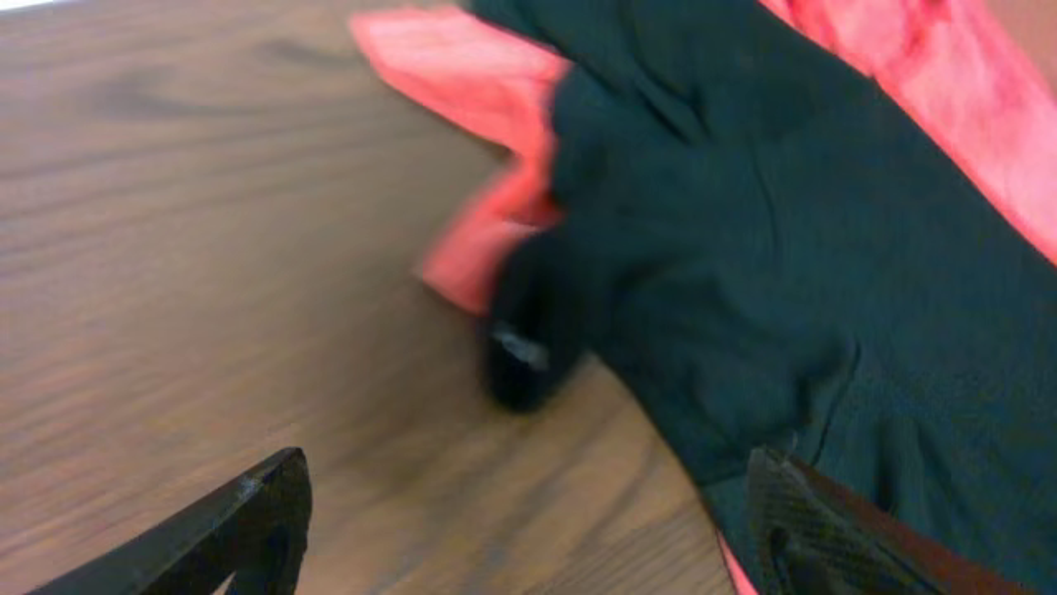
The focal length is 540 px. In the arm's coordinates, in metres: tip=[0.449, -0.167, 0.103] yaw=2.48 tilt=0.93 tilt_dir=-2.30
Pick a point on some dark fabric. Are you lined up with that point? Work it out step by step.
Dark fabric: at (783, 266)
Spot straight below the gripper: (496, 539)
Error right in the image ~ 0.115 m
Error up in the image ~ 0.102 m
Image right, in the arm's axes = (cos(yaw), sin(yaw)) = (cos(2.48), sin(2.48)) = (-0.789, 0.614)
Image up, in the arm's axes = (-sin(yaw), cos(yaw)) = (-0.614, -0.789)
Move = error right * image right + error up * image up = 0.115 * (-0.789, 0.614) + 0.102 * (-0.614, -0.789) = (-0.153, -0.010) m
New position = tip + move = (0.449, -0.167) + (-0.153, -0.010) = (0.296, -0.177) m
Length of the move = sqrt((-0.153)**2 + (-0.010)**2) = 0.153 m
Lined up (within 0.02 m)? 0.153 >= 0.02, so no
